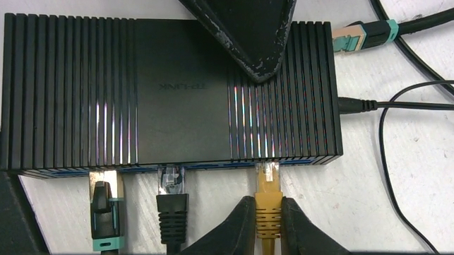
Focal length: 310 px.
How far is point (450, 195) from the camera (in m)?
0.174
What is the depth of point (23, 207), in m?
0.140
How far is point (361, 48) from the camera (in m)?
0.170
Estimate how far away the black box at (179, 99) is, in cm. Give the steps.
Real span ≈ 14.0 cm
Opposite edges: (2, 95), (336, 104)
Span in pixels = √((336 − 2)² + (104 − 95)²) = 334 px
Depth = focal length × real span / span in pixels = 310 × 14.0 / 334 = 13.0 cm
